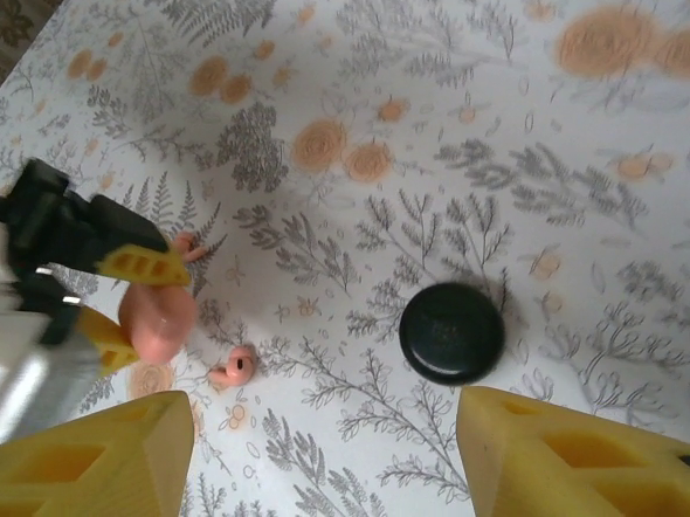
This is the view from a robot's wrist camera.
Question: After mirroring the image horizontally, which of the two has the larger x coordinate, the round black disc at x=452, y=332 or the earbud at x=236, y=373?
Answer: the earbud

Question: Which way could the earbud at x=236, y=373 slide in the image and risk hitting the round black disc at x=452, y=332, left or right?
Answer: right

